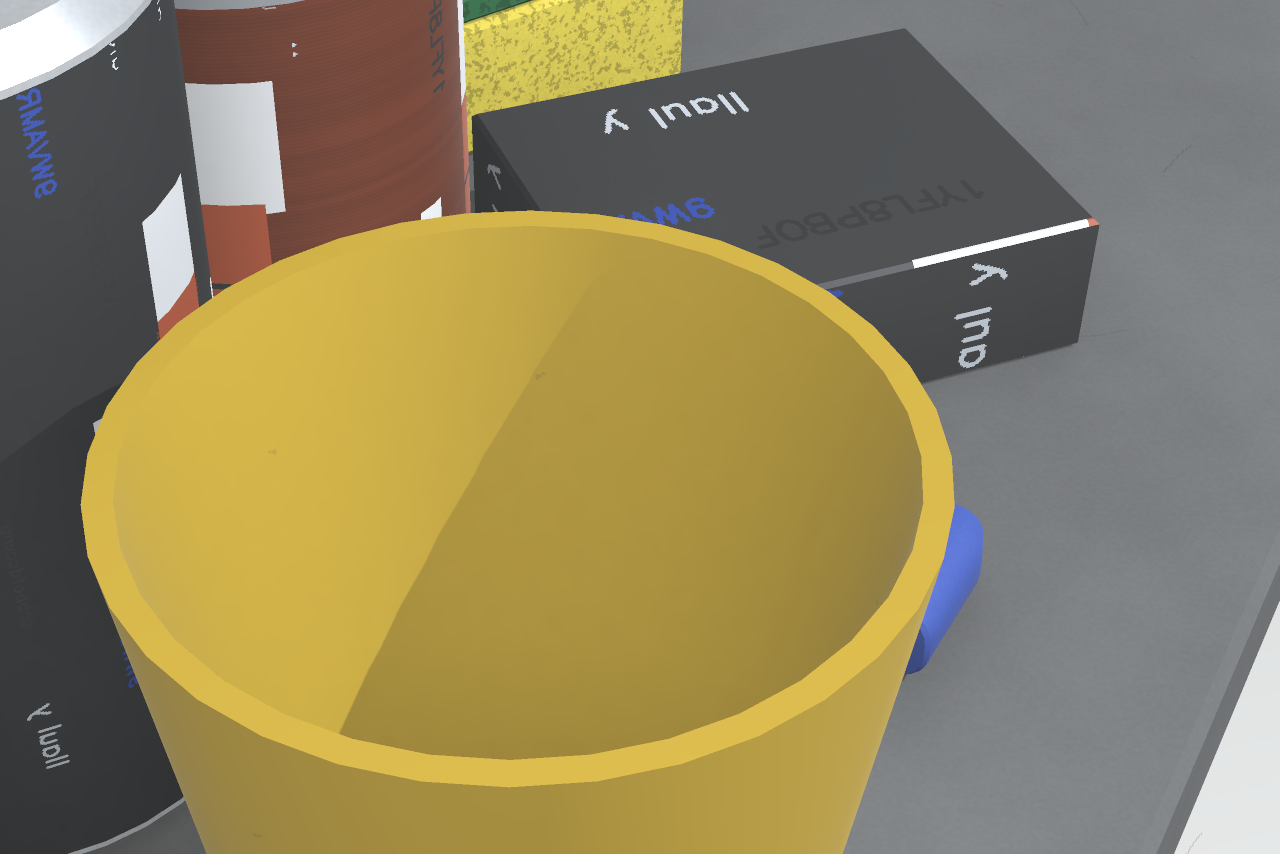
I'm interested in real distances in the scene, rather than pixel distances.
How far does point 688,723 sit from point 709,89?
15.7 cm

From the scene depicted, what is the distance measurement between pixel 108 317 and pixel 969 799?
0.137m

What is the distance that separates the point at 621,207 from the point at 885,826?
119 mm

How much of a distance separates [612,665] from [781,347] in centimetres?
5.6

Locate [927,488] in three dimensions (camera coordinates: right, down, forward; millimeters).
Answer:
(28, 6, 212)

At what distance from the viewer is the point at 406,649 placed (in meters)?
0.271

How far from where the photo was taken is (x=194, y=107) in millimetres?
311

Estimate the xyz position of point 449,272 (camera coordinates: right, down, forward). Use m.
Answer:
(-0.021, -0.017, 0.247)

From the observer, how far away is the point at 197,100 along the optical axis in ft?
1.019

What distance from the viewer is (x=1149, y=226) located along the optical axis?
41.3cm

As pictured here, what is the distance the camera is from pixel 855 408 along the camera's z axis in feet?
0.762

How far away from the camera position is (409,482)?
25.9cm

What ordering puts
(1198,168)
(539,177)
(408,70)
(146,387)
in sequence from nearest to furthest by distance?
(146,387)
(408,70)
(539,177)
(1198,168)

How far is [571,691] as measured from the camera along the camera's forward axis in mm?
280

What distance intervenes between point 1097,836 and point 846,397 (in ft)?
0.323

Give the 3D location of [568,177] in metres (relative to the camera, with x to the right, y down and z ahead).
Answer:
(-0.012, -0.043, 0.374)

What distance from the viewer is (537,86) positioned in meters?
0.427

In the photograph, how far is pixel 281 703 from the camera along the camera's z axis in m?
0.257

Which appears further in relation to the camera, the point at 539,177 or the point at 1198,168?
the point at 1198,168

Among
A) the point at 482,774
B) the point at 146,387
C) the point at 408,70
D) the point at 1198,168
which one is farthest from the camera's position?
the point at 1198,168

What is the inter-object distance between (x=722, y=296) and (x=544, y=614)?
2.09 inches

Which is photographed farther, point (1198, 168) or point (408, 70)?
point (1198, 168)

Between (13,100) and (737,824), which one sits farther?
(13,100)
